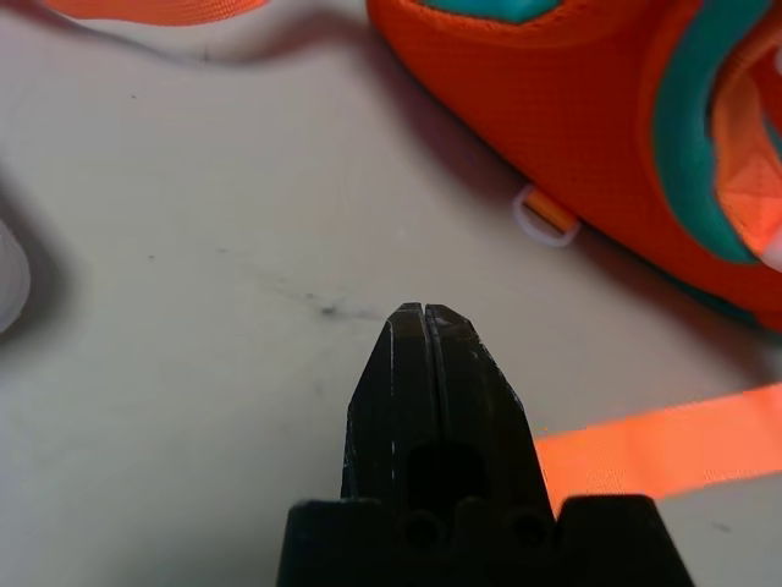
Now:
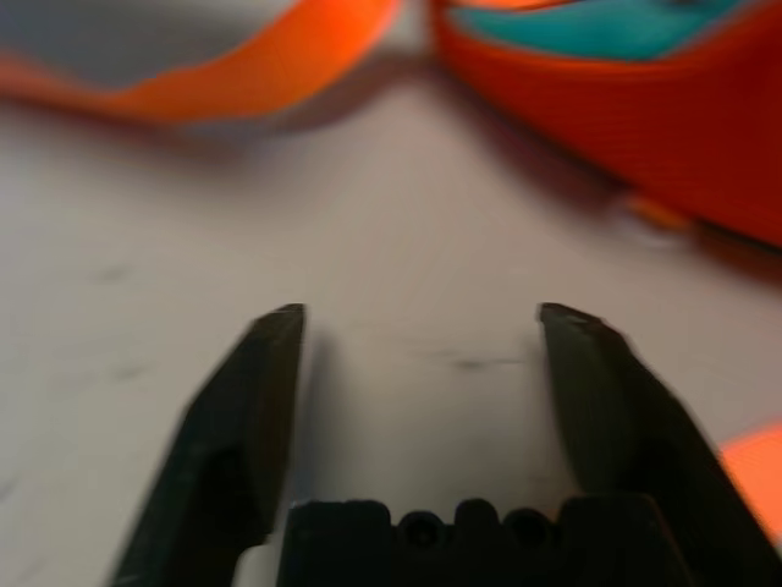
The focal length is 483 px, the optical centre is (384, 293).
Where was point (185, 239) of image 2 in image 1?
[65, 136]
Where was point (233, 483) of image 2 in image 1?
on the gripper
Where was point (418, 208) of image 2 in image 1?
[318, 159]
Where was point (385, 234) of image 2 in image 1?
[278, 175]
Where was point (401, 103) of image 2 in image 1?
[329, 61]
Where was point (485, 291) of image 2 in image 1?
[364, 248]
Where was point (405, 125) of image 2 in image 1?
[327, 81]
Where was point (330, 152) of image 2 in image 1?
[243, 89]
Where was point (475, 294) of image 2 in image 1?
[354, 248]
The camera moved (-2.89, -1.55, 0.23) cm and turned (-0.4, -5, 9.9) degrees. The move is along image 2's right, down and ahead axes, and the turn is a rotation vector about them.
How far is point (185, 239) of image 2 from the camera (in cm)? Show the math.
In image 1: (65, 136)
Lens distortion: small
With the camera's turn undone = (65, 136) rotated by (0.4, 5, -9.9) degrees = (101, 192)
Parallax in x = 101 - 185 = -84 px
Pixels from centre = 101 - 384 = -283 px
Depth = (focal length * move right - pixels from centre * move ahead) / parallax = (483 * (-2.89) - (-283) * 0.23) / (-84) = (-1395.87 - (-65.09)) / (-84) = -1330.78 / (-84) = 15.8 cm
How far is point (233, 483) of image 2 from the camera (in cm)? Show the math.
In image 1: it moves with the camera, so can't triangulate
Depth ≈ 7.0 cm
